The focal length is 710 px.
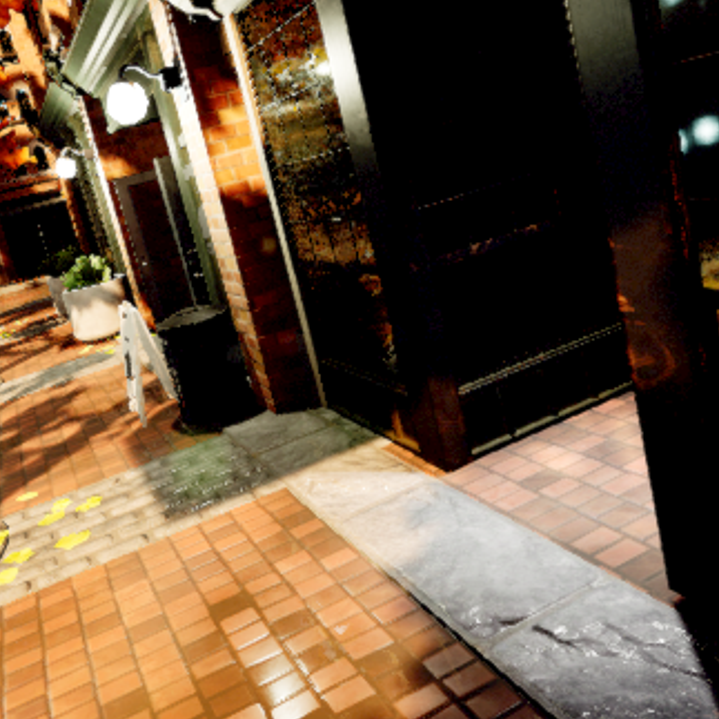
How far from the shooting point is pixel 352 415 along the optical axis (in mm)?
5260

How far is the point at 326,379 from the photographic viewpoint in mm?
5494

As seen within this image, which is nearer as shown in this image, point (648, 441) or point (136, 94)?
point (648, 441)

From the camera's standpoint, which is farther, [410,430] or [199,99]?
[199,99]

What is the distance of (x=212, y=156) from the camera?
16.7ft

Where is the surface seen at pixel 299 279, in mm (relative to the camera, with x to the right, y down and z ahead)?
(-470, -612, 5256)

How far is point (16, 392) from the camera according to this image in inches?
332

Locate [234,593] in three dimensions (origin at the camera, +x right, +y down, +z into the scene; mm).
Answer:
(-623, 1111, 3501)

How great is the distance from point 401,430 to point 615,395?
132cm

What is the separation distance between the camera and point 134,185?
9.29 m

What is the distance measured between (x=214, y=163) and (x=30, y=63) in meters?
10.3

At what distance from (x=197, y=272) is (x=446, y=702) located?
18.1 feet

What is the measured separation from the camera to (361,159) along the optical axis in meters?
3.82

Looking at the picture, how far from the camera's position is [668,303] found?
2483 millimetres

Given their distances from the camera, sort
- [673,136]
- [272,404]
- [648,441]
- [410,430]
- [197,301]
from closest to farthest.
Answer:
[673,136] < [648,441] < [410,430] < [272,404] < [197,301]

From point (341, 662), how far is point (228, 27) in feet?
13.3

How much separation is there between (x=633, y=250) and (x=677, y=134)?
1.32ft

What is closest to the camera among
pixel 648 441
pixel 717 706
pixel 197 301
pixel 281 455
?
pixel 717 706

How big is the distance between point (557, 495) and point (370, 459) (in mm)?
1190

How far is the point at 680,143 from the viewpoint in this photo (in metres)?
2.29

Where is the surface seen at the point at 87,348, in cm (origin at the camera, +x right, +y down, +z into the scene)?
(-404, -18, 1008)

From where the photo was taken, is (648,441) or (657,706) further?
(648,441)

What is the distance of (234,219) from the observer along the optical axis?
17.2ft
